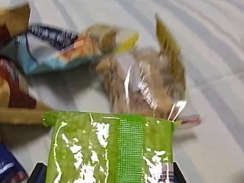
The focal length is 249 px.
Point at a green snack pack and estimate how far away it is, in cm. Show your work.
Position in the image: (107, 177)
Endpoints: (45, 178), (173, 178)
Size in pixels = 173 − 45 = 128 px
Physical size ≈ 5.4 cm
Depth = focal length × physical size / size in pixels = 249 × 5.4 / 128 = 10.5 cm
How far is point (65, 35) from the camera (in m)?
0.248
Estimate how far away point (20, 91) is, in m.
0.184
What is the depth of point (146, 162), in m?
0.106
